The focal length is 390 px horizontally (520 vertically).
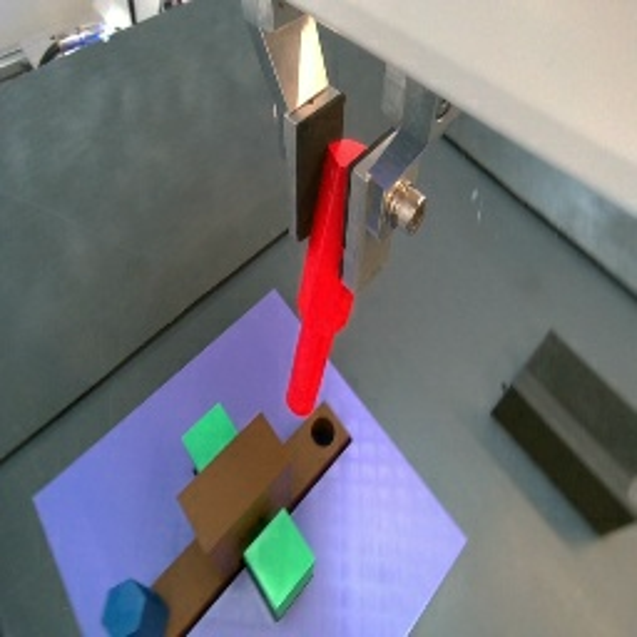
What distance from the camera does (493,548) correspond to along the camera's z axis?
33.6 centimetres

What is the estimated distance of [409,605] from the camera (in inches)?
10.51

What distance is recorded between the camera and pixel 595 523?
1.122 feet

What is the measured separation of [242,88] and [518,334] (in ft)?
1.22

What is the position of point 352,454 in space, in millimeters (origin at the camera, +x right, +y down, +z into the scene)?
(33, 80, 311)

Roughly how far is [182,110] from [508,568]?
1.466 ft

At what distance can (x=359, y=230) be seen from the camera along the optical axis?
0.12 metres

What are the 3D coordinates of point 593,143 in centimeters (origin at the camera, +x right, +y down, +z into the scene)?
(4.1, -1.9, 5.6)

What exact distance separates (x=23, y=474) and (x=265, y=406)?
22.4 centimetres

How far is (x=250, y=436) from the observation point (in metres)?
0.23

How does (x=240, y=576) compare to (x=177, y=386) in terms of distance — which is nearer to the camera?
(x=240, y=576)

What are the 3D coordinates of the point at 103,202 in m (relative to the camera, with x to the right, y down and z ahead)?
(-0.199, -0.085, 0.370)

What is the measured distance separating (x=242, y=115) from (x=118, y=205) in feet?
0.50

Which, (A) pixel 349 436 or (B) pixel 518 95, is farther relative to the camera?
(A) pixel 349 436

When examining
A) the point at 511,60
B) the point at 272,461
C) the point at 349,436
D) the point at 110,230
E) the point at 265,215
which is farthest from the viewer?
the point at 265,215

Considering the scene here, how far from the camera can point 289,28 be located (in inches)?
4.67

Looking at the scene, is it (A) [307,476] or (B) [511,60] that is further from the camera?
(A) [307,476]

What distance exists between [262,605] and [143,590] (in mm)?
87

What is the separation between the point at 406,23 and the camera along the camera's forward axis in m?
0.07

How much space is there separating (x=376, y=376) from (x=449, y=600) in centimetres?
16.2

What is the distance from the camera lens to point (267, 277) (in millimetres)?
453

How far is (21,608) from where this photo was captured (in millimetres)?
301

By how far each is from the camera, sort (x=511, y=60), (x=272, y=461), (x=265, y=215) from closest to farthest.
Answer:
(x=511, y=60) < (x=272, y=461) < (x=265, y=215)
